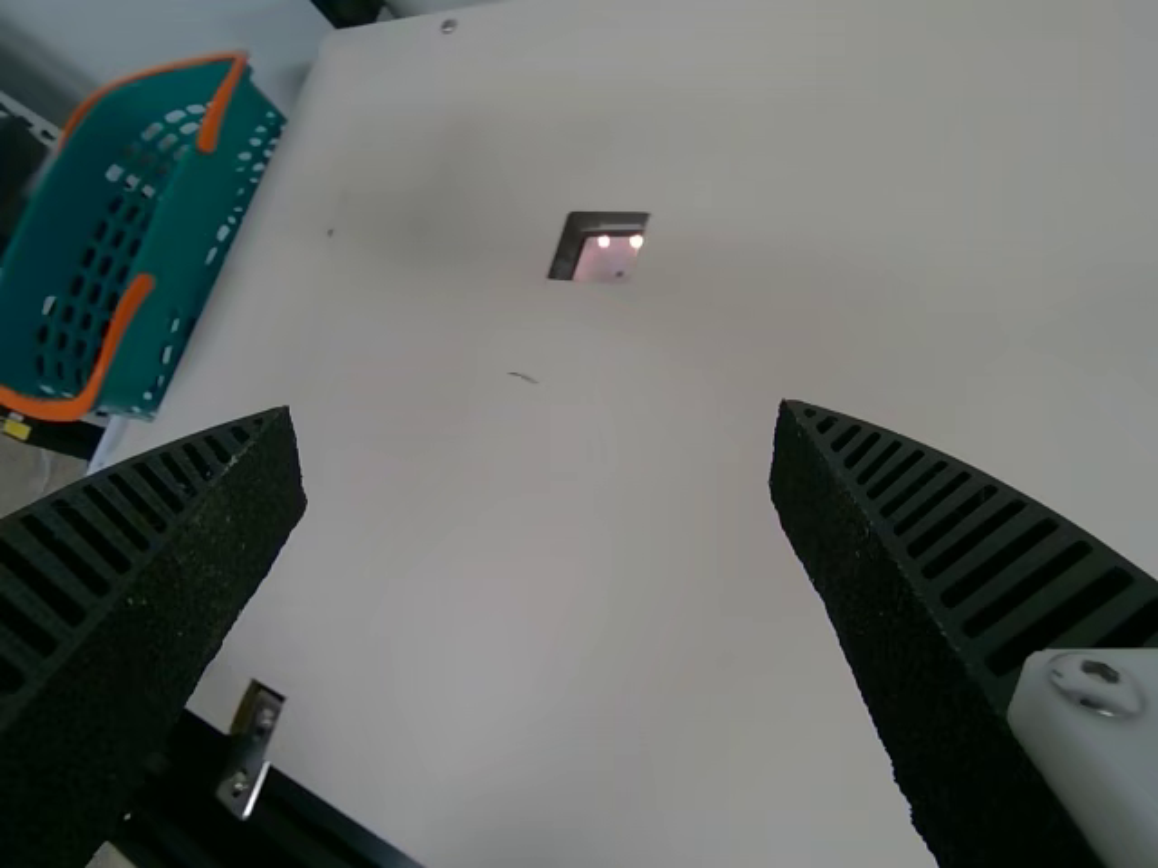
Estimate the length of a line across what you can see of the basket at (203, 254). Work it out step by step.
True span ≈ 39.7 cm
Edges: (40, 420), (202, 58)
Apparent span = √((202 − 40)² + (420 − 58)²) = 397 px
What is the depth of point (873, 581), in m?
0.087
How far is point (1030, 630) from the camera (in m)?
0.069
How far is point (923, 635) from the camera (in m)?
0.075
